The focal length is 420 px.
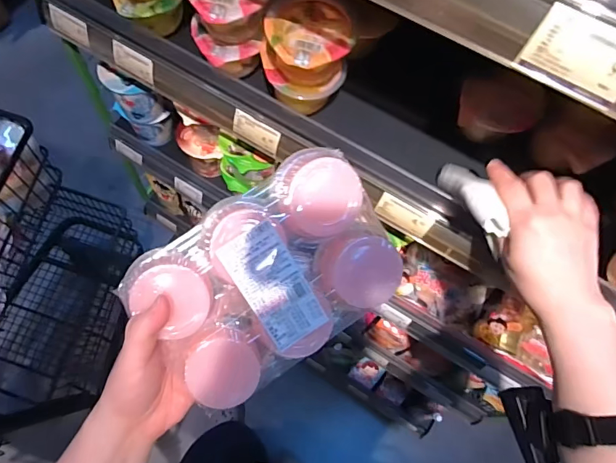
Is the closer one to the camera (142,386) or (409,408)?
(142,386)

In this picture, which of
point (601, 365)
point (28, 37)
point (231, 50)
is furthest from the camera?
point (28, 37)

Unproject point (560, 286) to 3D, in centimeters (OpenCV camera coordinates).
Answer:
(21.6, 5.2, 39.2)

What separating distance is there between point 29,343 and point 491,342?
1.293 m

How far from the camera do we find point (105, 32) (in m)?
0.570

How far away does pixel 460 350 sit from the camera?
0.775 m

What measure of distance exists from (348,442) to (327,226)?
1.338 meters

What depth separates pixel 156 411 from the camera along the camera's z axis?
11.82 inches

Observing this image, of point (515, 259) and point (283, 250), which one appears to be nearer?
point (283, 250)

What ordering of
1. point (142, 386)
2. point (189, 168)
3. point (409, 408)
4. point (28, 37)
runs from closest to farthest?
1. point (142, 386)
2. point (189, 168)
3. point (409, 408)
4. point (28, 37)

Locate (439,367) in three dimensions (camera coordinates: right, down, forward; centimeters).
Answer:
(30.5, 32.9, 101.1)

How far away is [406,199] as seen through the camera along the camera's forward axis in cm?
52.3

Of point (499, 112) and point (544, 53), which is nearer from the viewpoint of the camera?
point (544, 53)

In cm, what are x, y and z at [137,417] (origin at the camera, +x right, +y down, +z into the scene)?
(-12.7, 13.8, 28.6)

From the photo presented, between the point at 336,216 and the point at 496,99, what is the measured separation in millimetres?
277

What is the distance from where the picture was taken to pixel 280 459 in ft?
4.574

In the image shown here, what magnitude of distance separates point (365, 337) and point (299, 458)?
651 mm

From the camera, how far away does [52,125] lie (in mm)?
2059

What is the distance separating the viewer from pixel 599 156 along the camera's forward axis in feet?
1.628

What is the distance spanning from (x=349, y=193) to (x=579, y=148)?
32.4 centimetres

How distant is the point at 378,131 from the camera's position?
0.621 metres

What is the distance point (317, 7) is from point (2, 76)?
2167 mm

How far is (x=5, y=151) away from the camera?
27.13 inches
